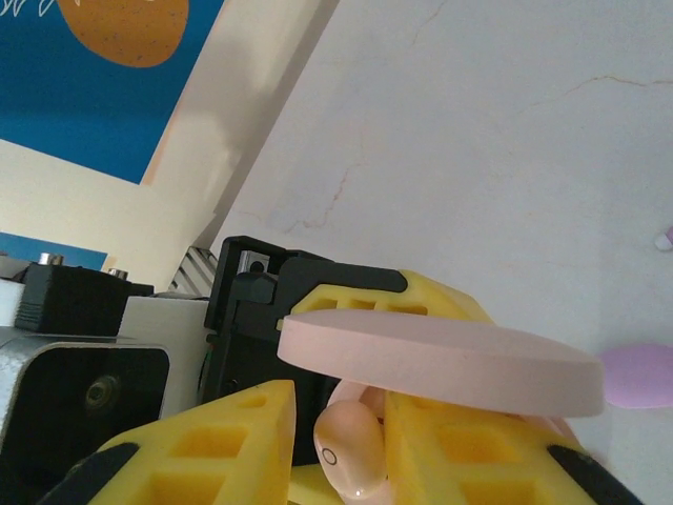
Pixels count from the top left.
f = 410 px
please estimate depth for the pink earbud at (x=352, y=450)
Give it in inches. About 3.9 in from the camera.
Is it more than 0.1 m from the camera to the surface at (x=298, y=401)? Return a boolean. true
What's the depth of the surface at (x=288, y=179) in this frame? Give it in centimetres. Looks like 60.0 cm.
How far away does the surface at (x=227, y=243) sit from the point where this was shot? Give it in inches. 5.9 in from the camera.
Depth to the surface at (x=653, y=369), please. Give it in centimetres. It's 27.2 cm away.
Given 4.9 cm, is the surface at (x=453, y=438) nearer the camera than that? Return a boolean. false
